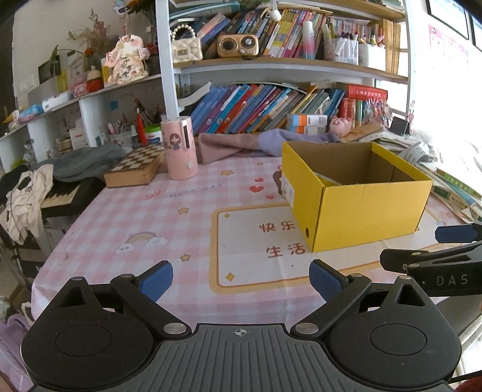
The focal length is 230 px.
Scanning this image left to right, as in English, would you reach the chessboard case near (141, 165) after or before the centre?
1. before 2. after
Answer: 1.
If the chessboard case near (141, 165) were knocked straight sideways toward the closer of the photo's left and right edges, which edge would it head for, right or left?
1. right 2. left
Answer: 2.
